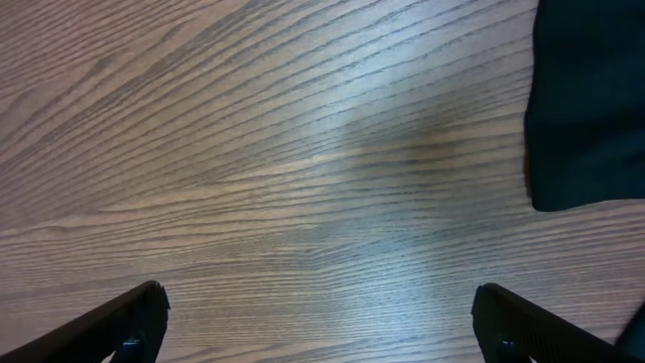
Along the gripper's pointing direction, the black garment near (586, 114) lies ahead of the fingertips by 0.119 metres.
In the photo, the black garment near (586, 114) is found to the right of the gripper.
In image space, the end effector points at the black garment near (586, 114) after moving up.
